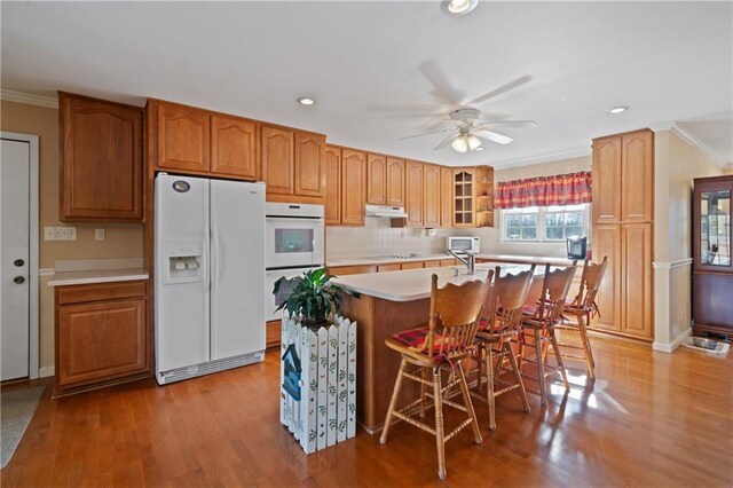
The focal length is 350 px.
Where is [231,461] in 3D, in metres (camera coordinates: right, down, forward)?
(-0.72, 1.16, 1.89)

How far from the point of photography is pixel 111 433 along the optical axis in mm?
2148

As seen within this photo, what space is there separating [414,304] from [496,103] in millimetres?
1880

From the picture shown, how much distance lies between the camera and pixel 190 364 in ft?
9.70

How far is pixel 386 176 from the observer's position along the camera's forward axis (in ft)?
16.7

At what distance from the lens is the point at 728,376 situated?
117 inches

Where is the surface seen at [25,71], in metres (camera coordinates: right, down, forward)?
(-2.38, -1.20, 2.46)

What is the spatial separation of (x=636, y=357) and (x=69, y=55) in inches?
204

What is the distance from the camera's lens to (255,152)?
137 inches

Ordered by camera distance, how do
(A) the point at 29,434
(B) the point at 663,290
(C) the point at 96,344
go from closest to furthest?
1. (A) the point at 29,434
2. (C) the point at 96,344
3. (B) the point at 663,290

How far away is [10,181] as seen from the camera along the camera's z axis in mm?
2877

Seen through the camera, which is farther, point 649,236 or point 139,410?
point 649,236

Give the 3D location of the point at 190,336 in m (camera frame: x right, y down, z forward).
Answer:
(-1.48, 0.77, 2.96)

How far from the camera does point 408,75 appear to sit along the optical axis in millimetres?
2479

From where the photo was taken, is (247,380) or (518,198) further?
(518,198)

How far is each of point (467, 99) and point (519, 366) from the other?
2286 millimetres

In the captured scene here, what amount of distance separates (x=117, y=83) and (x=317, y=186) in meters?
1.94

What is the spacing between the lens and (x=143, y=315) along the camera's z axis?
2938 mm

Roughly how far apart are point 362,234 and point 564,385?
3.19 meters

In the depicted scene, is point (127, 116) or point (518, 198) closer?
point (127, 116)

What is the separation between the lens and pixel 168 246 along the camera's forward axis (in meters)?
2.84

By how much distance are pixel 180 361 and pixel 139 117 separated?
217cm

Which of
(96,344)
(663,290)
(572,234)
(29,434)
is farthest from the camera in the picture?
(572,234)
